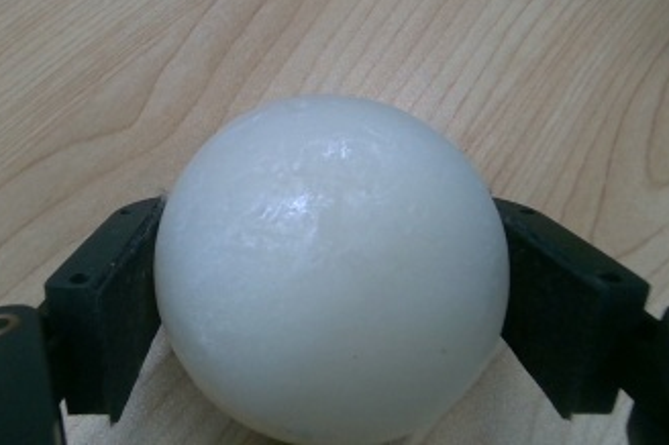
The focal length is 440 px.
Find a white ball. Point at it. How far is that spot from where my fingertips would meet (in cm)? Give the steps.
Where the fingertips would meet: pixel (313, 229), depth ≈ 11.4 cm
White ball: pixel (333, 266), depth ≈ 6.4 cm
Forward = object depth - fingertip depth = 6.4 - 11.4 = -5.0 cm
Right of the fingertips ≈ -0.1 cm
Down from the fingertips ≈ 0.2 cm
Total distance = √(forward² + right² + down²) = √((-5.0)² + (-0.1)² + 0.2²) = 5.0 cm
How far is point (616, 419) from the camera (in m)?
0.085
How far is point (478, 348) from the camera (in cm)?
6.9
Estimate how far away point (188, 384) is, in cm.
10.2
